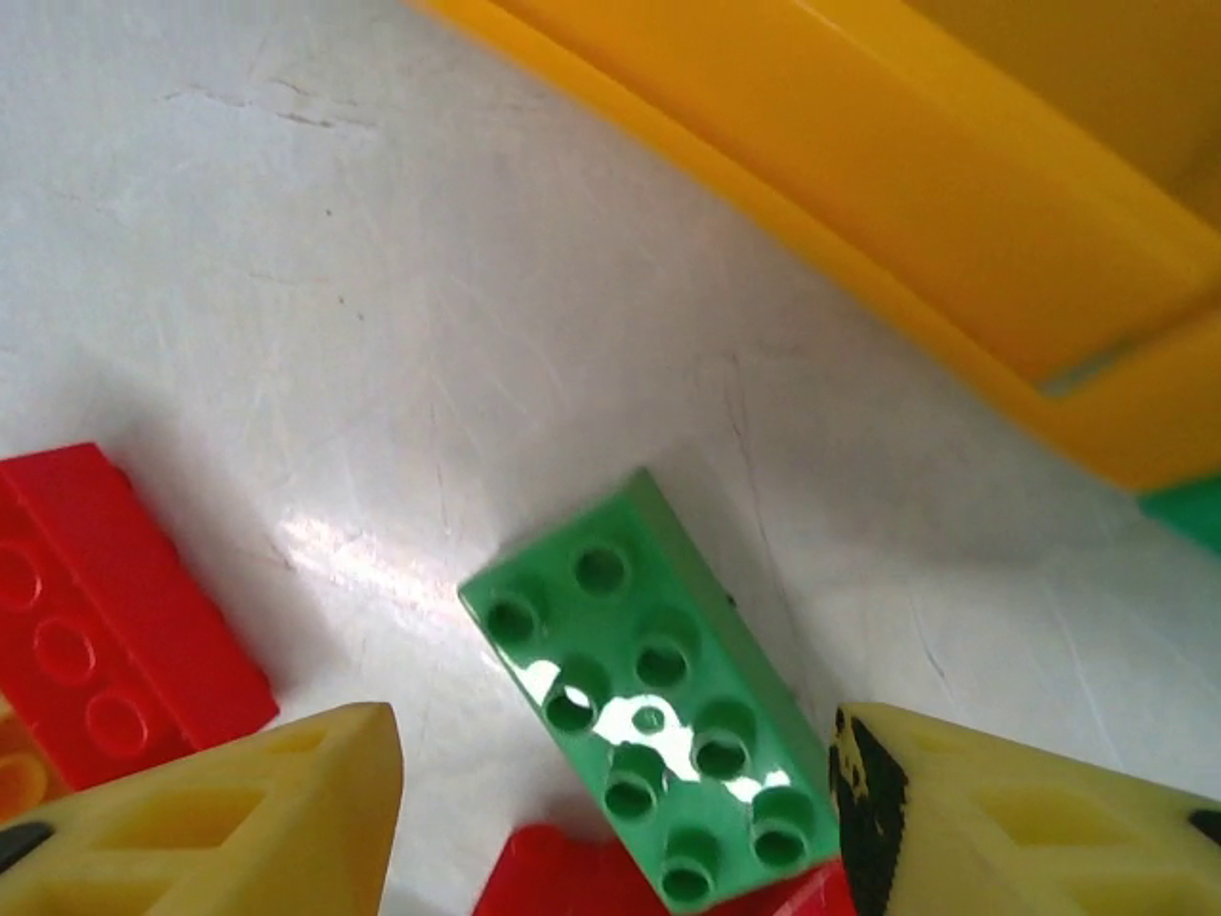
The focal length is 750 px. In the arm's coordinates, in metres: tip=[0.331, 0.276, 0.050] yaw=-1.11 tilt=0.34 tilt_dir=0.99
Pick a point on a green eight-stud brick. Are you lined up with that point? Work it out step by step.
Green eight-stud brick: pixel (647, 714)
Where the gripper would land: (634, 677)
Offset right in the picture: about 0.001 m
Offset up in the picture: about -0.006 m
Picture right, in the arm's axes = (cos(yaw), sin(yaw)) = (cos(-1.11), sin(-1.11)) = (0.445, -0.896)
Picture up, in the arm's axes = (-sin(yaw), cos(yaw)) = (0.896, 0.445)
Move = offset right * picture right + offset up * picture up = 0.001 * (0.445, -0.896) + (-0.006) * (0.896, 0.445) = (-0.005, -0.004) m
New position = tip + move = (0.331, 0.276) + (-0.005, -0.004) = (0.326, 0.272) m
Length of the move = sqrt((-0.005)^2 + (-0.004)^2) = 0.006 m
Lined up (within 0.02 m)? 0.006 < 0.02, so yes
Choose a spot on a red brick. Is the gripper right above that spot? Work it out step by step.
Red brick: pixel (115, 611)
Where the gripper would land: (634, 677)
Offset right in the picture: about -0.091 m
Offset up in the picture: about 0.004 m
Picture right, in the arm's axes = (cos(yaw), sin(yaw)) = (cos(-1.11), sin(-1.11)) = (0.445, -0.896)
Picture up, in the arm's axes = (-sin(yaw), cos(yaw)) = (0.896, 0.445)
Move = offset right * picture right + offset up * picture up = -0.091 * (0.445, -0.896) + 0.004 * (0.896, 0.445) = (-0.037, 0.083) m
New position = tip + move = (0.331, 0.276) + (-0.037, 0.083) = (0.294, 0.359) m
Length of the move = sqrt((-0.037)^2 + 0.083^2) = 0.091 m
Lined up (within 0.02 m)? 0.091 >= 0.02, so no
